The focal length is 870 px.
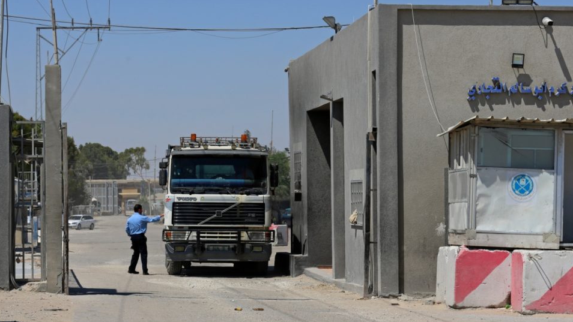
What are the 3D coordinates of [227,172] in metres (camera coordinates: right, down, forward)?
(-1.34, 0.28, 20.04)

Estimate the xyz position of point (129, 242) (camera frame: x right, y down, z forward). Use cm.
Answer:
(-789, 410, 4398)

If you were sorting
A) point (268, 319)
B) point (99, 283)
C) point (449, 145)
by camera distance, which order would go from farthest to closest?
1. point (99, 283)
2. point (449, 145)
3. point (268, 319)

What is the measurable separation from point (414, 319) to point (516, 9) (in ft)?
19.2

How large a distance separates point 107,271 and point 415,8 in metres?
11.2

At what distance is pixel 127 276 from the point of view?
2023 cm

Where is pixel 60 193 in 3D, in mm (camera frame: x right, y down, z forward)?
(-3807, 558, 14780)

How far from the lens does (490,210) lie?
44.2 feet

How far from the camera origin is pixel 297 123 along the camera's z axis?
21.7 m

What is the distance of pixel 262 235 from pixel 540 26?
26.6ft

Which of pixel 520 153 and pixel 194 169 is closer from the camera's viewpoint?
pixel 520 153

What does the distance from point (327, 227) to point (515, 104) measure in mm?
6838

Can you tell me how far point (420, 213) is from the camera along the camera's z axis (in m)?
14.9

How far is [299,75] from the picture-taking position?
21.6 metres

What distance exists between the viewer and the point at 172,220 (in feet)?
65.2

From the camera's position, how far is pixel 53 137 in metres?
14.8

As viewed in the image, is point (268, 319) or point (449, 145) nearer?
point (268, 319)

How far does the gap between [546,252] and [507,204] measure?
0.98 metres

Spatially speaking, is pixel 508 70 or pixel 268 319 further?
pixel 508 70

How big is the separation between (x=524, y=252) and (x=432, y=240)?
2.19 m

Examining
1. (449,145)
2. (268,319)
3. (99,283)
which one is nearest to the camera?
(268,319)

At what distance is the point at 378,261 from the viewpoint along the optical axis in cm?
1487

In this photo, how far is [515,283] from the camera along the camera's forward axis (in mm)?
13065
